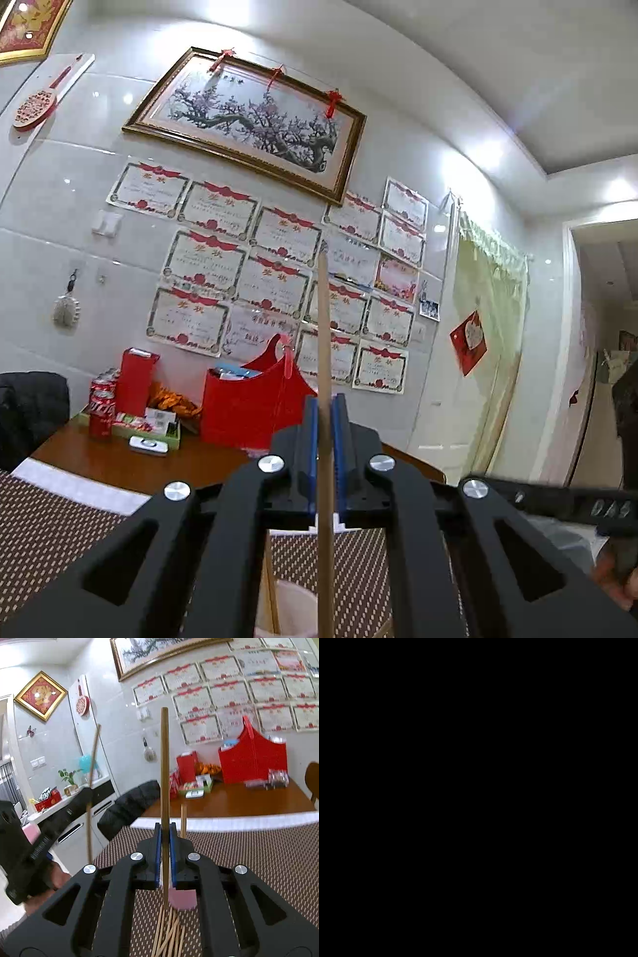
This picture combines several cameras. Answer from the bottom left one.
Operator: Find the distance between the brown desk @ x=238, y=802 and the woven placemat @ x=275, y=859. Roughly is fine.
Robot: 0.35 metres or so.
Operator: Measure how far the surface at x=262, y=872 and the pink cup @ x=184, y=902 are from each other. Roughly is fine.
Robot: 0.20 metres or so.
Operator: What's the z-distance of the brown desk @ x=238, y=802 from the camera? Roughly is fine.
Robot: About 0.61 metres.
Operator: depth check: the surface at x=57, y=881 vs the woven placemat @ x=275, y=859, which is farther
Robot: The woven placemat @ x=275, y=859 is further.
Operator: Determine whether the surface at x=143, y=722 or the pink cup @ x=184, y=902 is closer to the camera.
Robot: the pink cup @ x=184, y=902
Operator: Determine whether the surface at x=48, y=782 is located at a distance greater than 2.6 metres from the camera. True or false?
Robot: false
Operator: Report the point-to-point distance between the surface at x=76, y=810 and the surface at x=273, y=851. Roughly is fine.
Robot: About 0.45 metres, straight-line.
